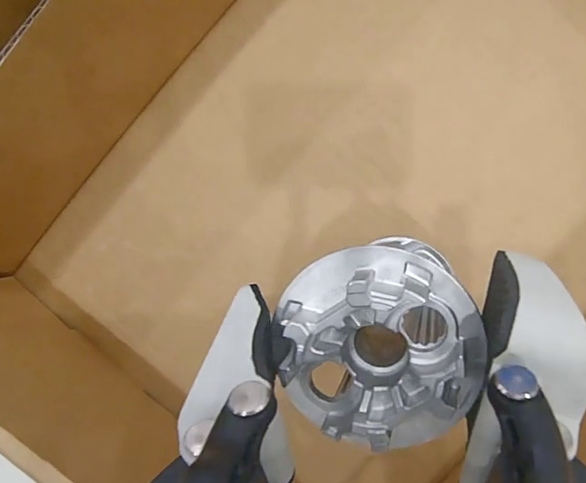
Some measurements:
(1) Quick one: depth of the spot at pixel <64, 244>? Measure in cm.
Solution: approximately 20.8 cm
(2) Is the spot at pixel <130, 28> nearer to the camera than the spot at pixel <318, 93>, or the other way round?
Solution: the spot at pixel <130, 28>
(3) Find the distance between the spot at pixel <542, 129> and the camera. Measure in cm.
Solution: approximately 17.5 cm
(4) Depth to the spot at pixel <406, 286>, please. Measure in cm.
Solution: approximately 10.8 cm
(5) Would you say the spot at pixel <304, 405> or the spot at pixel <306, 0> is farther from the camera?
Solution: the spot at pixel <306, 0>
